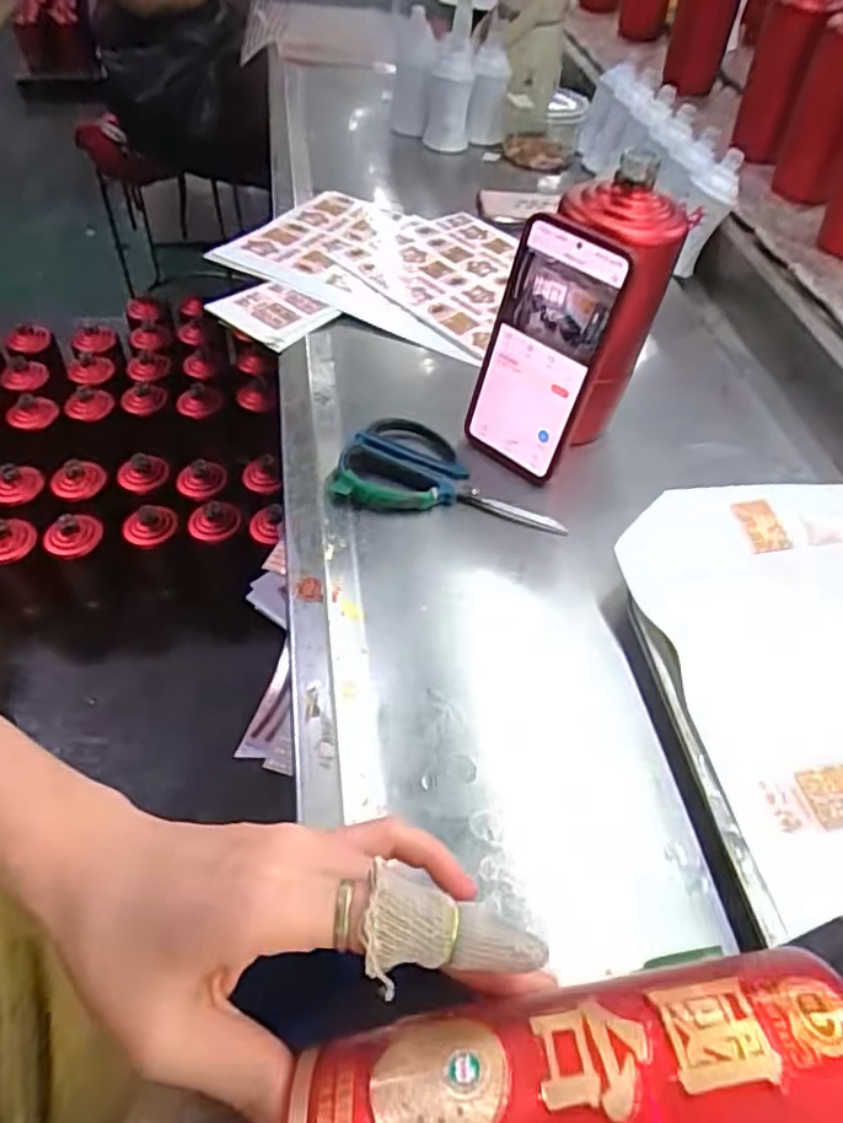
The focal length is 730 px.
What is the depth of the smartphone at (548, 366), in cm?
49.6
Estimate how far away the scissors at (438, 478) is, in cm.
52.8
